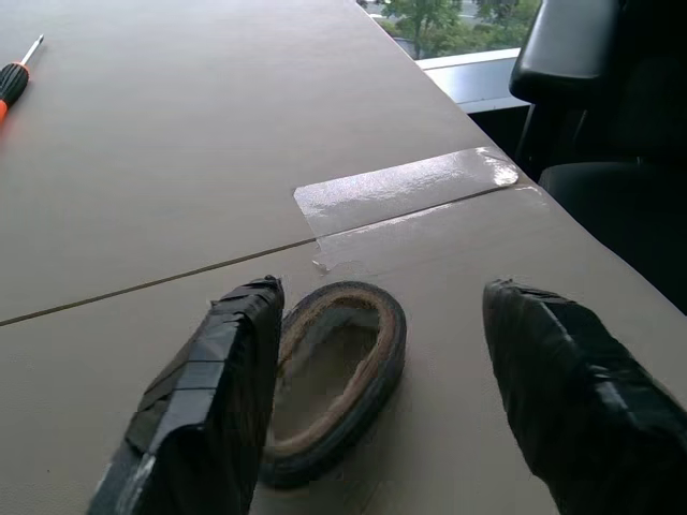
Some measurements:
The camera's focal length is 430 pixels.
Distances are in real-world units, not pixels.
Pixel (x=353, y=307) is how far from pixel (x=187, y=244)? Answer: 92 mm
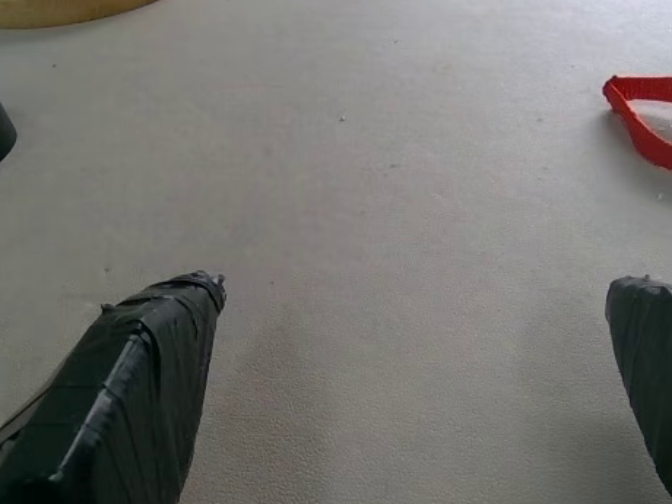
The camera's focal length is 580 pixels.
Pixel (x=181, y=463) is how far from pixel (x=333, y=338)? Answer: 49 mm
